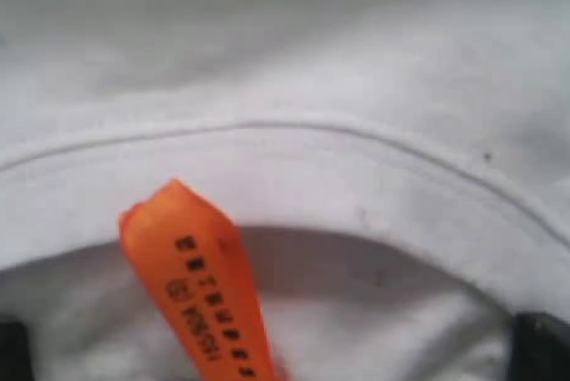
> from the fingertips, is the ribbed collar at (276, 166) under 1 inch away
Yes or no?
no
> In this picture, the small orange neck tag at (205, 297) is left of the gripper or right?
Left, judging by the image.
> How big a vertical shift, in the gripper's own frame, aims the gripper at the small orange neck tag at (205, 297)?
Around 0.7 inches up, I think.
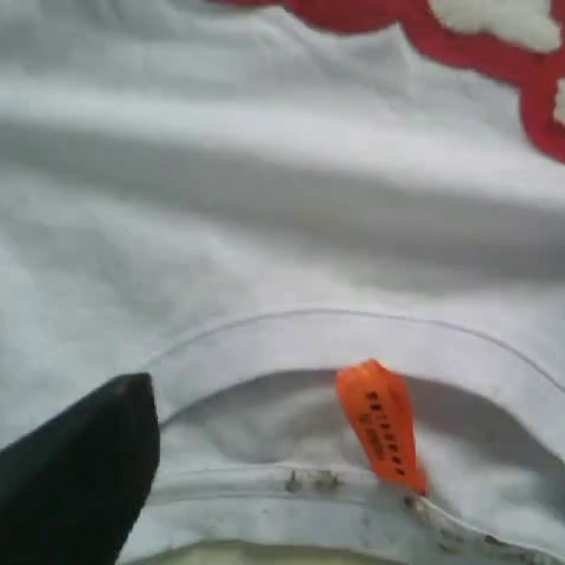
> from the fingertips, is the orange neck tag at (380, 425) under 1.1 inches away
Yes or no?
no
